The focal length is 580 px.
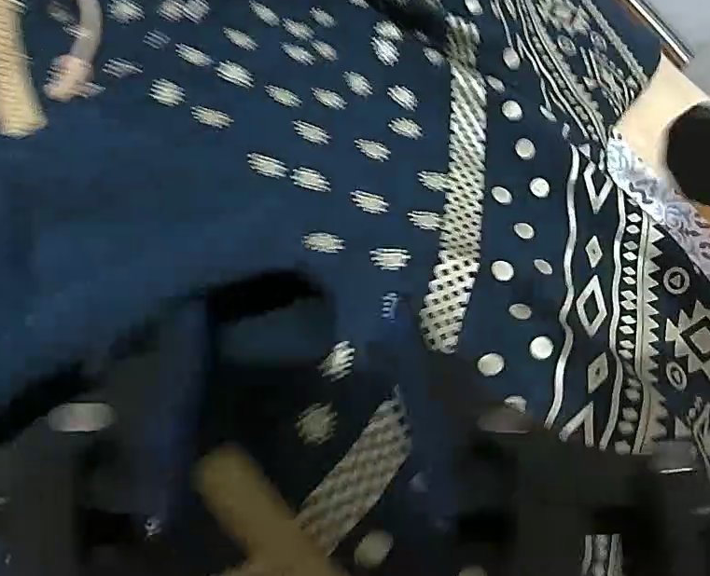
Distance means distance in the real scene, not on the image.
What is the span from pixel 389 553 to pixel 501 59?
0.208 m

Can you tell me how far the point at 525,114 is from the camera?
9.47 inches

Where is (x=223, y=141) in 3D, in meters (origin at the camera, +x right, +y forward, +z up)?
(-0.049, 0.207, 0.055)

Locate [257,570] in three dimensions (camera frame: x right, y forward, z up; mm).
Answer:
(-23, 137, -76)

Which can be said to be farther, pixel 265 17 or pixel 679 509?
pixel 265 17

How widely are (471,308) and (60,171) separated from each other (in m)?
0.152

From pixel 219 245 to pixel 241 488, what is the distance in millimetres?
80

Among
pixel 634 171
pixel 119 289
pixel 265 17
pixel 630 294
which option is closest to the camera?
pixel 119 289

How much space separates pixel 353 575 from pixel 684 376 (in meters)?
0.145

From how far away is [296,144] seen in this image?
218 mm

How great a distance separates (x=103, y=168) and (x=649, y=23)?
114.3 cm

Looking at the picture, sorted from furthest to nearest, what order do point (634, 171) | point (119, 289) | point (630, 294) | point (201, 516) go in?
point (634, 171), point (630, 294), point (119, 289), point (201, 516)

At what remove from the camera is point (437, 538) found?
5.64 inches

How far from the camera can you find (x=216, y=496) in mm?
145

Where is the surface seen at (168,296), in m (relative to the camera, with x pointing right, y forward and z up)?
(-0.056, 0.167, -0.004)

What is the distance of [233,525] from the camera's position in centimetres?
14.2

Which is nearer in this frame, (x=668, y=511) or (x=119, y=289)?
(x=668, y=511)

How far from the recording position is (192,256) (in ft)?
0.585

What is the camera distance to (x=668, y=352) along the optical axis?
203mm

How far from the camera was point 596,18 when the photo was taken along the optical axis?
308 millimetres

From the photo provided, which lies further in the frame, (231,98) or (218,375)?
(231,98)

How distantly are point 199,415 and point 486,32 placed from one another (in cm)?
20.9

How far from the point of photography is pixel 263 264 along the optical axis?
185 mm
